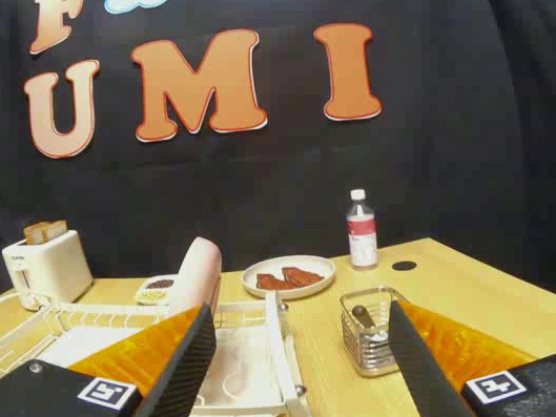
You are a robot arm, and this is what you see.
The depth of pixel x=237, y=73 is 31.2 in.
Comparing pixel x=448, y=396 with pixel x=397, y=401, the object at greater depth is pixel x=397, y=401.
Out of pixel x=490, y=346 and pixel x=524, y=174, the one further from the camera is pixel x=524, y=174.
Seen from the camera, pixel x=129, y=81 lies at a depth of 31.0 in.
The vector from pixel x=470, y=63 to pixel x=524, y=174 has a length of 16.2 in.
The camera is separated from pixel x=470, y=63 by 30.5 in.
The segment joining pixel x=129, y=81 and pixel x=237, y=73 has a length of 11.5 in.
